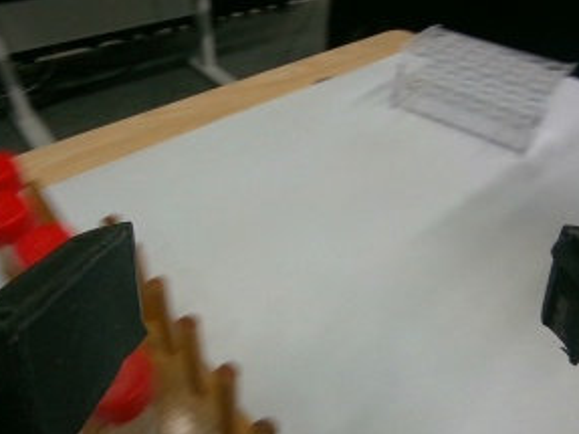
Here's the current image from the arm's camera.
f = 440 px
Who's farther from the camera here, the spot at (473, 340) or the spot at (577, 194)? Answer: spot at (577, 194)
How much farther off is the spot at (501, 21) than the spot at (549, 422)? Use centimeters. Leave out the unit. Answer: 87.9
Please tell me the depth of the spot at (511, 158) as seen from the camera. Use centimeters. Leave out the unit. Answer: 43.8
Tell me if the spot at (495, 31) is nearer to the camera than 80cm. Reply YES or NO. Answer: NO
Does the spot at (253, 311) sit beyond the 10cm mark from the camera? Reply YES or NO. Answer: YES
